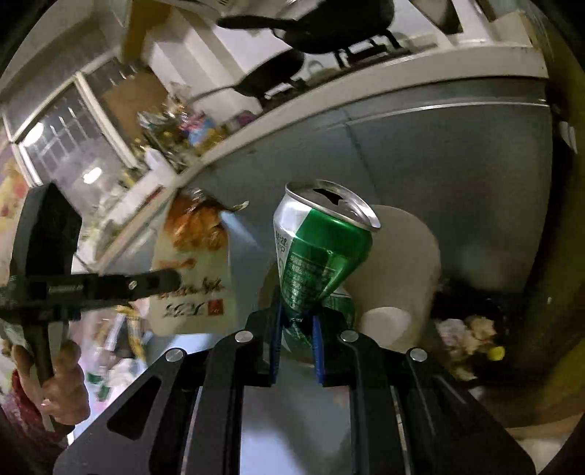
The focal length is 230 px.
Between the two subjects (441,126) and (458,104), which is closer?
(458,104)

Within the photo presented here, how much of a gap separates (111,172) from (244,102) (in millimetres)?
1066

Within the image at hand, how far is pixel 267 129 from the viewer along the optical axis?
0.510 m

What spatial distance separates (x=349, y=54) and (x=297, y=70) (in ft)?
0.815

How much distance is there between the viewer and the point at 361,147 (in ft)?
1.277

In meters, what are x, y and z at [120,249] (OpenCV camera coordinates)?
(-0.735, 0.047, 0.742)

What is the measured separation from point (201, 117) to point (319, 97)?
3.088ft

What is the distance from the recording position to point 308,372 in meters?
0.165

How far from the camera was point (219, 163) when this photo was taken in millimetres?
863

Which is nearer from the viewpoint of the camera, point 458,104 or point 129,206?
point 458,104

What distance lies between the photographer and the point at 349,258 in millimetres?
85

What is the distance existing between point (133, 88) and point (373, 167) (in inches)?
70.06

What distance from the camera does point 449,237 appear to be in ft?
1.273

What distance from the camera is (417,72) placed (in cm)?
20.4

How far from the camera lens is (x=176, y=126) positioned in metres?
1.141

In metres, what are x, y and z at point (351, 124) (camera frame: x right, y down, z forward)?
(0.105, -0.210, 0.364)

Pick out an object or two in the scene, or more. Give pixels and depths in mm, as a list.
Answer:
- can (321, 252): 86 mm

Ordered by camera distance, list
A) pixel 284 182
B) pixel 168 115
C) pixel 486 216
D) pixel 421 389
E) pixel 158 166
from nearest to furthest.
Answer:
pixel 421 389, pixel 486 216, pixel 284 182, pixel 158 166, pixel 168 115
